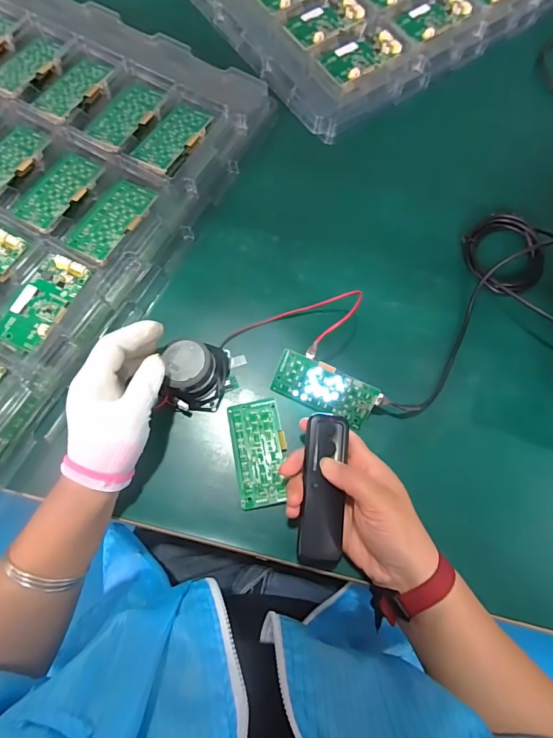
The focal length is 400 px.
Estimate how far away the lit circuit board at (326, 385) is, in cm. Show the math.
Edges: (276, 366), (371, 412)
Real size ≈ 9.9 cm
Size in pixels = √((371 − 276)² + (412 − 366)²) = 106 px
Distance from the camera = focal length × real size ÷ size in pixels = 400 × 9.9 ÷ 106 = 37.4 cm
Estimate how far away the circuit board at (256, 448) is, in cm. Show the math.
Edges: (251, 402), (267, 507)
Real size ≈ 9.7 cm
Size in pixels = √((267 − 251)² + (507 − 402)²) = 106 px
Distance from the camera = focal length × real size ÷ size in pixels = 400 × 9.7 ÷ 106 = 36.6 cm
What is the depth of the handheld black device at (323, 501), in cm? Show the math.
Edges: (327, 413), (318, 568)
Real size ≈ 12.6 cm
Size in pixels = √((327 − 318)² + (568 − 413)²) = 155 px
Distance from the camera = focal length × real size ÷ size in pixels = 400 × 12.6 ÷ 155 = 32.5 cm
